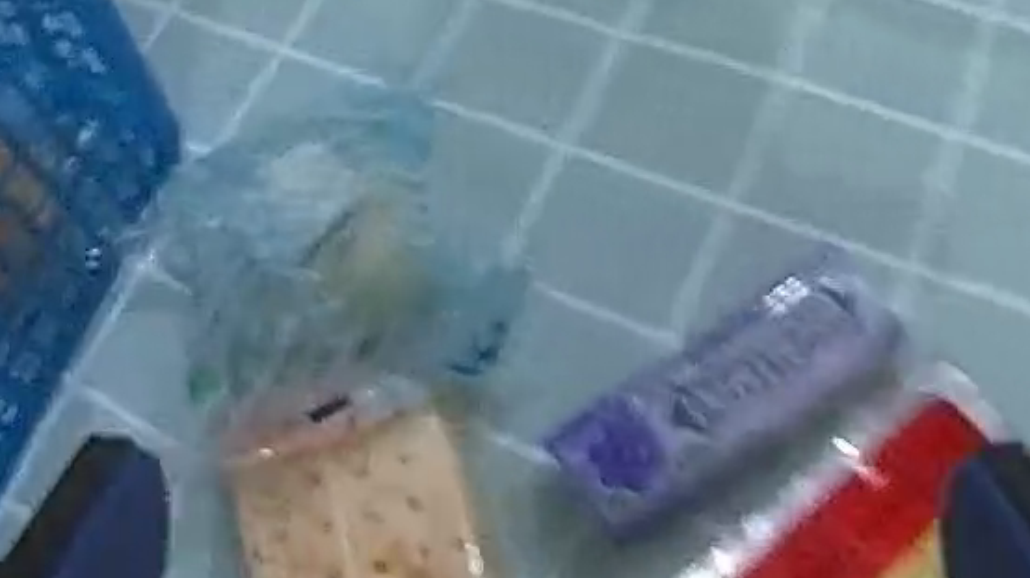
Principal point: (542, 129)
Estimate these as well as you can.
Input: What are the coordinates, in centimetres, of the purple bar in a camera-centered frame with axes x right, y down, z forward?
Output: (3.2, 4.4, 20.4)
